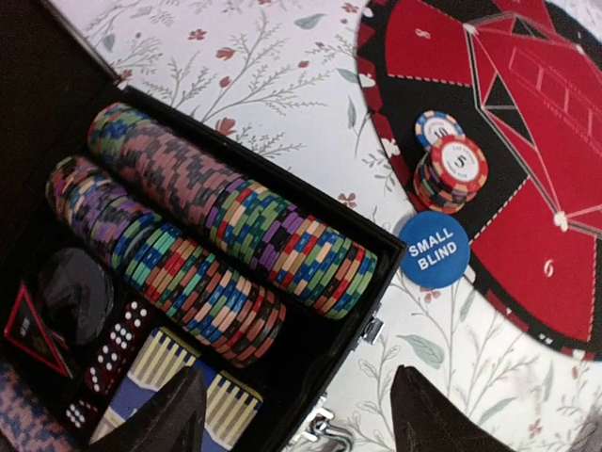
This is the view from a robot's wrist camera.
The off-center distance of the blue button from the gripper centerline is 8 cm to the right.
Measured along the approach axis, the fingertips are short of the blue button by 9 cm.
